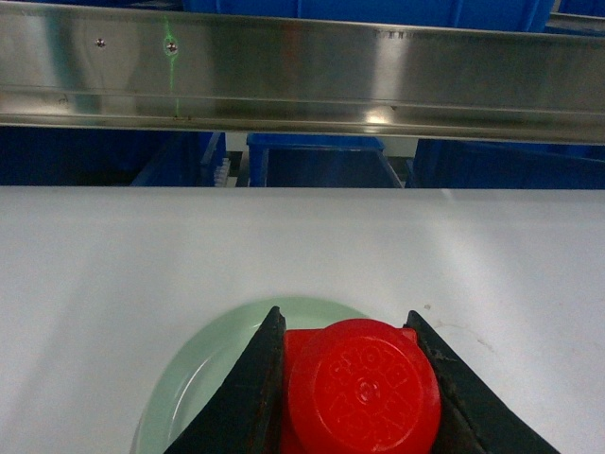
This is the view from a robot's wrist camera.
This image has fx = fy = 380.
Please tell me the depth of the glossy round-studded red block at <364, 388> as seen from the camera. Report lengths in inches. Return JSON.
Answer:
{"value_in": 2.7}
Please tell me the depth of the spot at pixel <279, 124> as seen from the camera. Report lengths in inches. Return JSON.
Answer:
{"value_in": 14.3}
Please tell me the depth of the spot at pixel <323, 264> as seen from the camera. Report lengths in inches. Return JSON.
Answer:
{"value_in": 13.9}
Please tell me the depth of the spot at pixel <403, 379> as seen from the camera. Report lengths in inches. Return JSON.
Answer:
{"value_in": 2.8}
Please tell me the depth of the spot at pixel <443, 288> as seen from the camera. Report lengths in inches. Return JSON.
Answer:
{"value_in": 13.5}
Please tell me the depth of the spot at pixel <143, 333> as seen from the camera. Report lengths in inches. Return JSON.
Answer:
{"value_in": 11.3}
